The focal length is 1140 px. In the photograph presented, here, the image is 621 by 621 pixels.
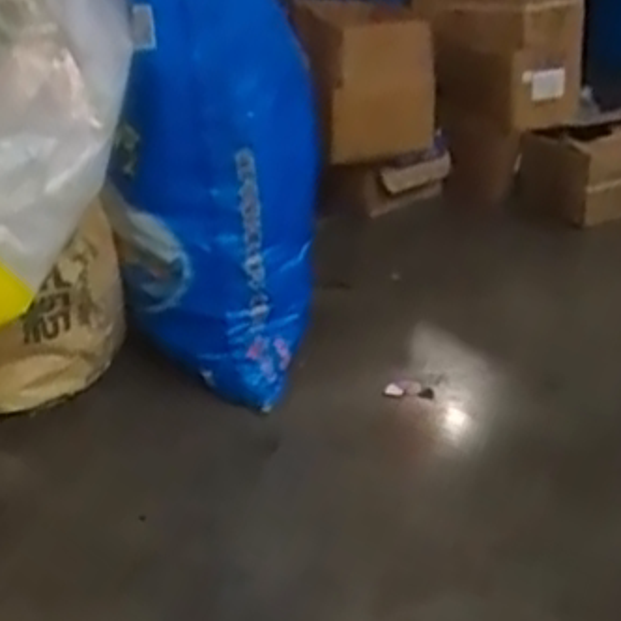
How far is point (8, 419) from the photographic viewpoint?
6.358 ft

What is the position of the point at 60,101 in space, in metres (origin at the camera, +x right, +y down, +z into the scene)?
(-0.350, -0.292, 1.590)

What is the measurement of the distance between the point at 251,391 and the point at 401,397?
249 millimetres

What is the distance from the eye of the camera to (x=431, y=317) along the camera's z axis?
7.245 ft

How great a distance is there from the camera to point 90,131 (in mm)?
1552

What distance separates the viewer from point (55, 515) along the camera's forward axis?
185.3cm

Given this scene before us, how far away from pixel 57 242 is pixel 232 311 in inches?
12.22

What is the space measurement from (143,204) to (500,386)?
688mm

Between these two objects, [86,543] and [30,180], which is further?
[86,543]

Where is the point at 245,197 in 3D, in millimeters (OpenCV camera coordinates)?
(-99, -172, 1730)

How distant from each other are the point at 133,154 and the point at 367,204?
784 mm

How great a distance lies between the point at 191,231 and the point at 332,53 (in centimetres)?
83.3

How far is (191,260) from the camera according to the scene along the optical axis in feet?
5.762

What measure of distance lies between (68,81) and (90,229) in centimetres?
30.6

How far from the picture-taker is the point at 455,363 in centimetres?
206.3

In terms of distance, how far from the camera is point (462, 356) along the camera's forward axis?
2089mm

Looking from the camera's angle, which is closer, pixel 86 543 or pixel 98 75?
pixel 98 75

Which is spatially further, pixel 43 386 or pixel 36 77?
pixel 43 386

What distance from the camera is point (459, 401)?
1.985 meters

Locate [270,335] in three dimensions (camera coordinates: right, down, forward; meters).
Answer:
(-0.061, 0.038, 1.722)

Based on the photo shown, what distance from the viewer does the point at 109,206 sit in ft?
5.993
